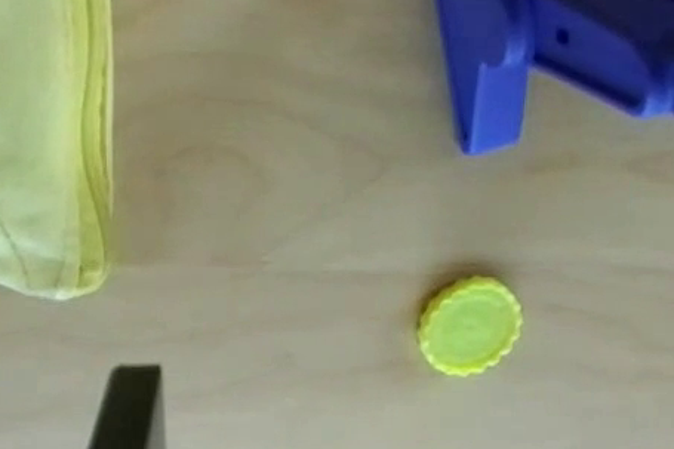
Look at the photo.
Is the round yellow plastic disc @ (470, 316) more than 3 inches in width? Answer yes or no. No
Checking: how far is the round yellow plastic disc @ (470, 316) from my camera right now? About 12.6 inches
